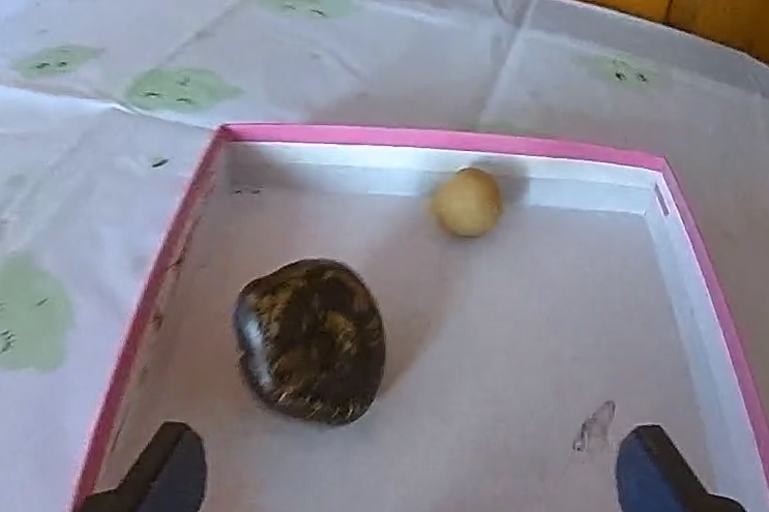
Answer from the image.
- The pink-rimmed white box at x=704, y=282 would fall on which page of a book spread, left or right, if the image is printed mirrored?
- Left
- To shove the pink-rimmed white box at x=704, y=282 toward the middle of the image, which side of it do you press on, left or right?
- Right
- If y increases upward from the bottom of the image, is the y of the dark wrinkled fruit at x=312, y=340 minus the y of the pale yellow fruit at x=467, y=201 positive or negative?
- Negative
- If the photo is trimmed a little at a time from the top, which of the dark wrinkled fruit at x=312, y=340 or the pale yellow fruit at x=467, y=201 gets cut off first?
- The pale yellow fruit
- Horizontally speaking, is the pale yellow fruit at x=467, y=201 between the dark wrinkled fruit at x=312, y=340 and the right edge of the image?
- Yes
